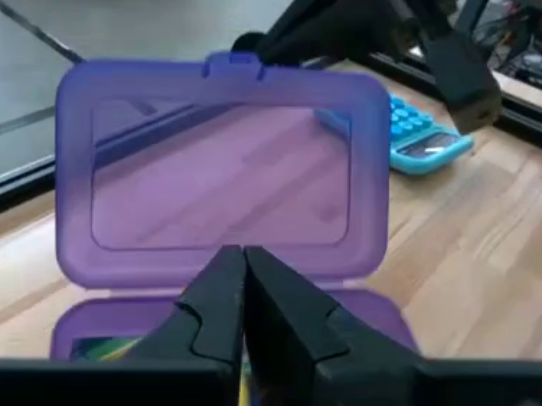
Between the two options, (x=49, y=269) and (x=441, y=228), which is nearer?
(x=49, y=269)

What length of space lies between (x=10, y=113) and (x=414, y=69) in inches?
71.35

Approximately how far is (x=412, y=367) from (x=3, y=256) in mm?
361

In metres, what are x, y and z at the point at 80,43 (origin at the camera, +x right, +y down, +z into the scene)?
(-1.075, -0.898, 2.480)

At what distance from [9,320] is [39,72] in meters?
2.266

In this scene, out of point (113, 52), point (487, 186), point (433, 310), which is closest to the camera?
point (433, 310)

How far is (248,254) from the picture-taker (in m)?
0.099

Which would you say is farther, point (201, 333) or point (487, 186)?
point (487, 186)

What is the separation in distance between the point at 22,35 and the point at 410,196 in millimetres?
2670

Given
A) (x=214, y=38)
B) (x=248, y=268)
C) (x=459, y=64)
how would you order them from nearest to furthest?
(x=248, y=268), (x=459, y=64), (x=214, y=38)

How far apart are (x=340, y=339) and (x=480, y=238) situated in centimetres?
44.1

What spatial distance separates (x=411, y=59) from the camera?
2.375 ft

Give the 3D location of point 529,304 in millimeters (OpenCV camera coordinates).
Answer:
(209, 83, 414)

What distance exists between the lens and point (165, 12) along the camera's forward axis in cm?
302.1

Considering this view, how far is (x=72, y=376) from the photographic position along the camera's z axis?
3.2 centimetres

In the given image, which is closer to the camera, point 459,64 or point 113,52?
point 459,64

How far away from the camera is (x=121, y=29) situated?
2701 millimetres

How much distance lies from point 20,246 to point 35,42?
254.1cm

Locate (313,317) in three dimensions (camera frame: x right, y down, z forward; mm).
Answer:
(6, 17, 71)

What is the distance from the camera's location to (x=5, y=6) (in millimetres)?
2684

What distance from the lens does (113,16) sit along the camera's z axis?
2825 millimetres

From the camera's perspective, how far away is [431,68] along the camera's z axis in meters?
0.258

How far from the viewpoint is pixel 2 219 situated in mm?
356
